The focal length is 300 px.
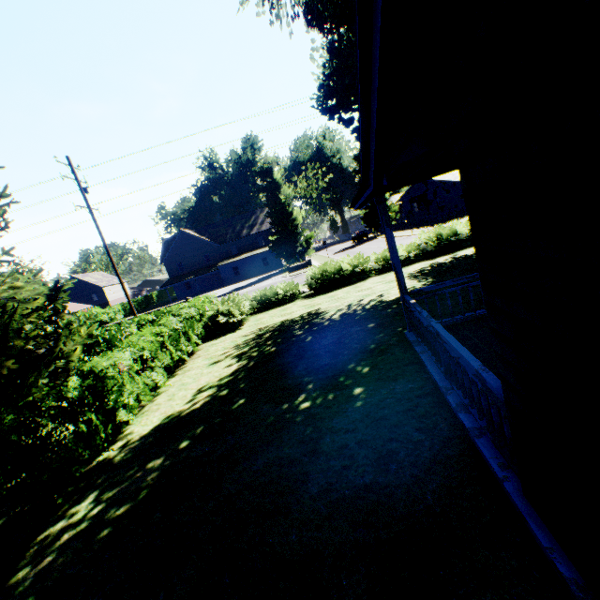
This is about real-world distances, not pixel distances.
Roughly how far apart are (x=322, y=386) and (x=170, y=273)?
52.9 metres

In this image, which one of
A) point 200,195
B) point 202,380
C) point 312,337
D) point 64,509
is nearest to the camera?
point 64,509

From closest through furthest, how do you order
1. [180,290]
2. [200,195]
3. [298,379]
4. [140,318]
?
[298,379] < [140,318] < [180,290] < [200,195]

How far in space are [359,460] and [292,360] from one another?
4.59 m

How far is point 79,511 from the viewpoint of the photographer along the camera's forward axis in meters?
5.08

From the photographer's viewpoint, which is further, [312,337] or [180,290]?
[180,290]

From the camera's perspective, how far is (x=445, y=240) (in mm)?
17297

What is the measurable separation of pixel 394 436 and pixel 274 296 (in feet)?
45.0

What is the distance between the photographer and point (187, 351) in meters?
13.1

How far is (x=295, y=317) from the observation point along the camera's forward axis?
44.7 feet

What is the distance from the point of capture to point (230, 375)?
9078 millimetres

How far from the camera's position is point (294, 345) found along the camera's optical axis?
390 inches

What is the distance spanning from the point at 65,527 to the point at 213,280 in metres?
51.2

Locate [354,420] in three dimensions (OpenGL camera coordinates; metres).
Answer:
(0.94, -2.07, -5.16)

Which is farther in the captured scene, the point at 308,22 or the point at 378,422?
the point at 308,22

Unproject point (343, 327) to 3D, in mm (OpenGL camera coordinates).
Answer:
(1472, -934, -10133)

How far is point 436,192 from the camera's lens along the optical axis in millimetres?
43500

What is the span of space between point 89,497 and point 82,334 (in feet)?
13.6

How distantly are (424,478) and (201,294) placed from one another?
46689 millimetres

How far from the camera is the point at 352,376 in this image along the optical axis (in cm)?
667

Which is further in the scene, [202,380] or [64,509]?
[202,380]

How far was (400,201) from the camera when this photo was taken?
50250 mm

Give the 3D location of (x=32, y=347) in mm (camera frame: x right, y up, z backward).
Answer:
(-6468, -1144, -7250)
